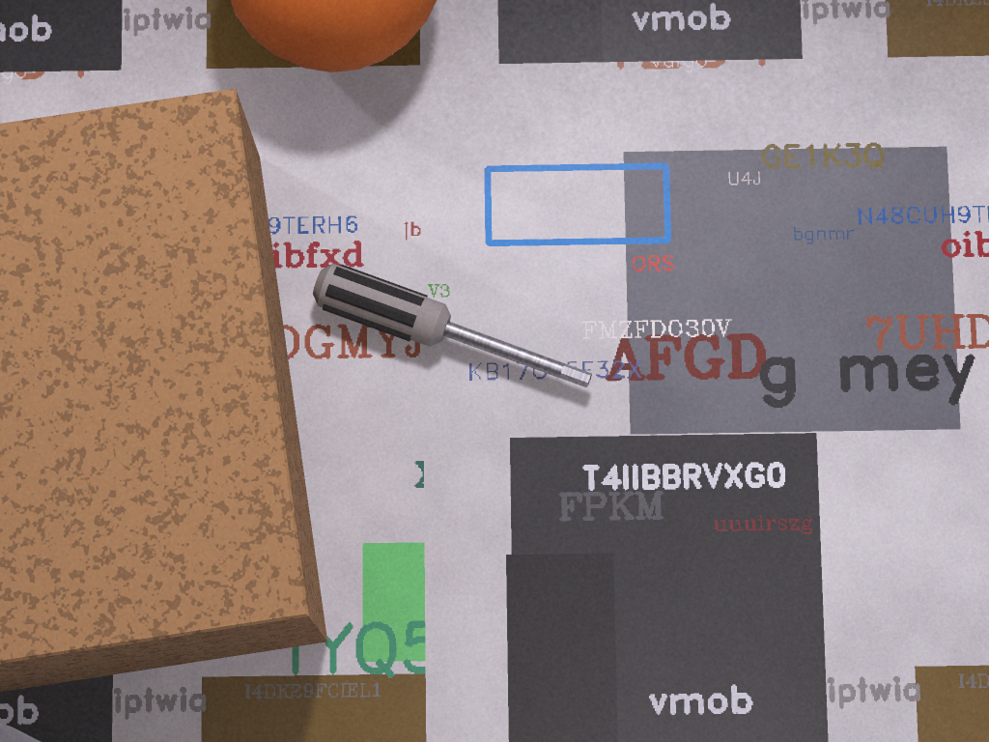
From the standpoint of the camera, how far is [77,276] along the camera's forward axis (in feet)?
2.783

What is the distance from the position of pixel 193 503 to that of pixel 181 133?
119 millimetres

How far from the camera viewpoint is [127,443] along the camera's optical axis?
83.8 cm

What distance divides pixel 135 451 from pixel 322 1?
16.3cm

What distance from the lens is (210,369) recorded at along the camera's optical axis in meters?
0.842

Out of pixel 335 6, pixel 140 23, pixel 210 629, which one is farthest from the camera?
pixel 140 23

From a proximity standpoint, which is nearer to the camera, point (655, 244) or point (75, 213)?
point (75, 213)

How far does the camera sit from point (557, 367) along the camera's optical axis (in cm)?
91.3

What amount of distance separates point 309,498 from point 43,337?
0.119 metres

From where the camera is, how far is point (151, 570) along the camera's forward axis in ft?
2.722

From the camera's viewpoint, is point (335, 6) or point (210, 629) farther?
point (335, 6)

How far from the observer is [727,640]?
0.905 metres

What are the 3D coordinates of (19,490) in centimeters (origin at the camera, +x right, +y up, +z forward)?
(-14.7, -3.7, 83.5)

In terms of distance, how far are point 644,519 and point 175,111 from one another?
20.9cm

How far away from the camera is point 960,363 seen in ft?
3.026

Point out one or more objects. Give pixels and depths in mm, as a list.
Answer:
- screwdriver [417,318]: 911 mm

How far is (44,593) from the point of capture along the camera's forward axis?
82.9cm

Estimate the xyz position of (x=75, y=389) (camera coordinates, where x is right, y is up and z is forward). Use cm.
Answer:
(-13.0, -0.6, 84.1)
